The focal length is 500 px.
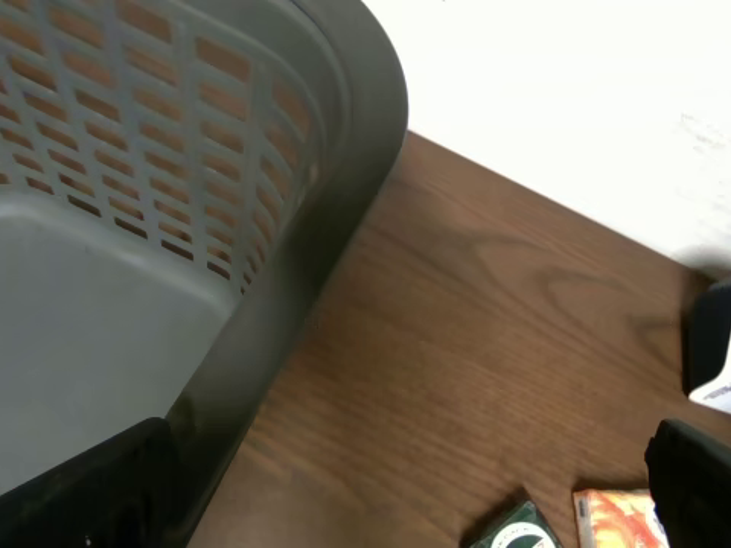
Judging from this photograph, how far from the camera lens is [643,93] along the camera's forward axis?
1.272 feet

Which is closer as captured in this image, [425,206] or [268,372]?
[268,372]

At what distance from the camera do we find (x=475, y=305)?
0.448m

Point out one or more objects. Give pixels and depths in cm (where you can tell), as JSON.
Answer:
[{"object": "dark mesh basket", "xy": [143, 198]}, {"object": "orange packet", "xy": [619, 522], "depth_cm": 36.6}, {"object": "green round-logo packet", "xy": [518, 532]}]

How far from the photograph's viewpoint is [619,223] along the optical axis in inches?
20.32

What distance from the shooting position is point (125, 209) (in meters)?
0.357

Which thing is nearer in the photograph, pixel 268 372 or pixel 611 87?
pixel 268 372

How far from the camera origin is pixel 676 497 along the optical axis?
0.079 metres

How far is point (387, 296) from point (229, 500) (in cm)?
19.8

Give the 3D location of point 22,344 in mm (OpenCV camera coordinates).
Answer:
(-238, 49, 361)

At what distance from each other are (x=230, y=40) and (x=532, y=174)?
0.387 meters

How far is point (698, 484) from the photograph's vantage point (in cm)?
7.3

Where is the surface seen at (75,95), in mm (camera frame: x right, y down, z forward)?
(-149, -93, 266)

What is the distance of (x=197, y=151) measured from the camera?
0.264m

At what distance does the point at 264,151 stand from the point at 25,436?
26.1cm

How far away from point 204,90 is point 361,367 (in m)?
0.248

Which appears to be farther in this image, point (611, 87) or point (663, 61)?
point (611, 87)

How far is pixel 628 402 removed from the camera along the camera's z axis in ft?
1.441
